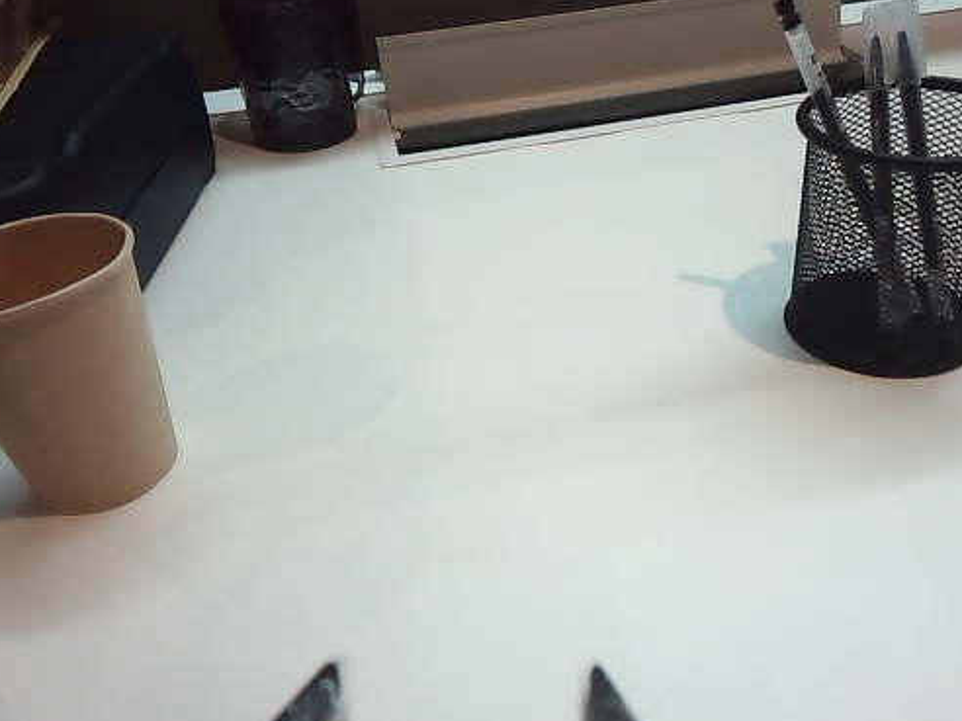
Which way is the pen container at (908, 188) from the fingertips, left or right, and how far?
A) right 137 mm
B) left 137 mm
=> A) right 137 mm
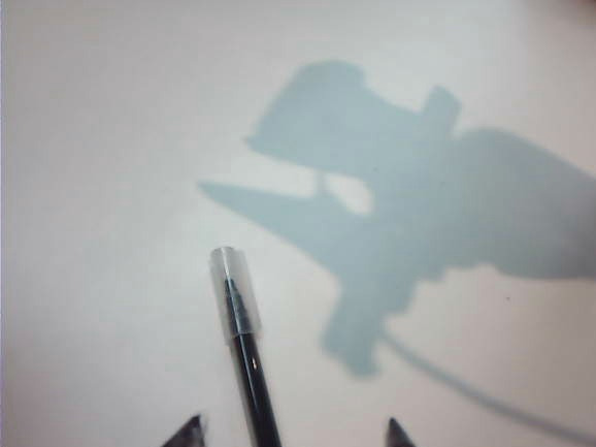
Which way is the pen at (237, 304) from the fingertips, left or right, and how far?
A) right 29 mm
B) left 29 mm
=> B) left 29 mm
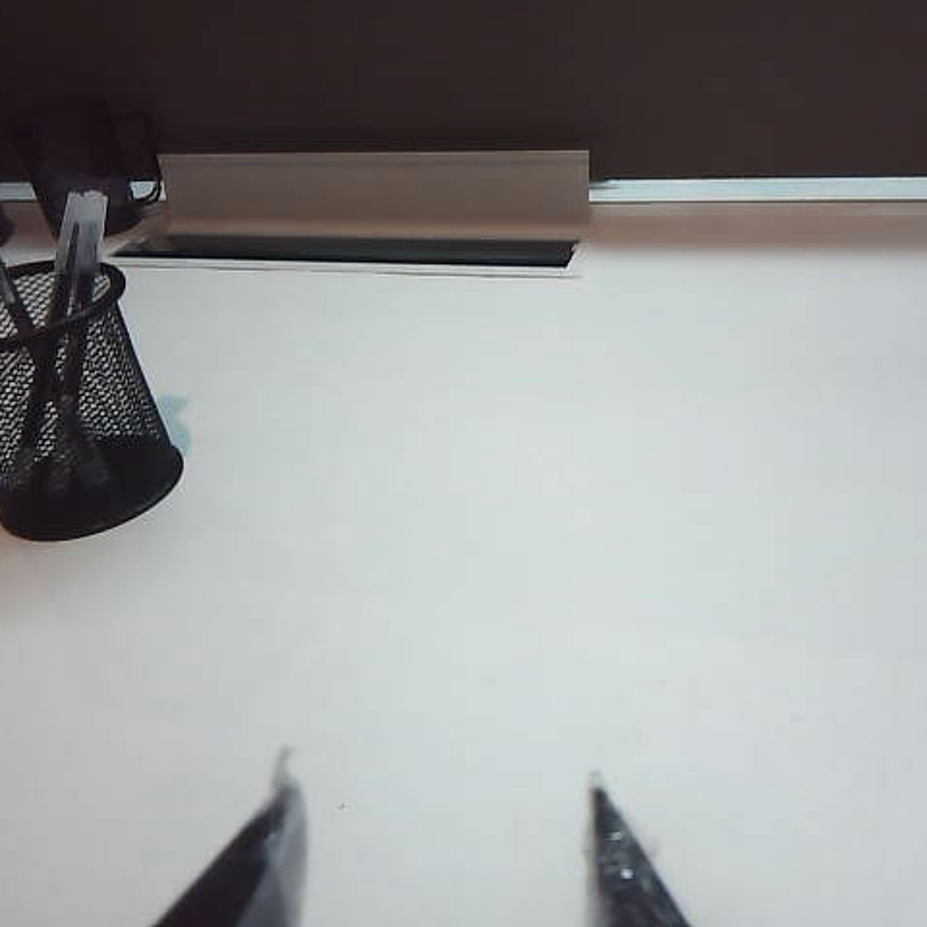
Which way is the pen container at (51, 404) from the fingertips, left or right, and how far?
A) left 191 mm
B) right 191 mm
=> A) left 191 mm
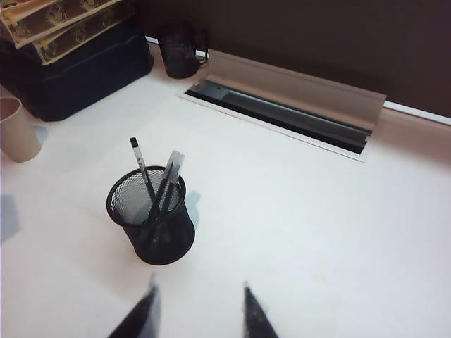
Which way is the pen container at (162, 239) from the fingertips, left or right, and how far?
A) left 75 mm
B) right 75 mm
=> A) left 75 mm
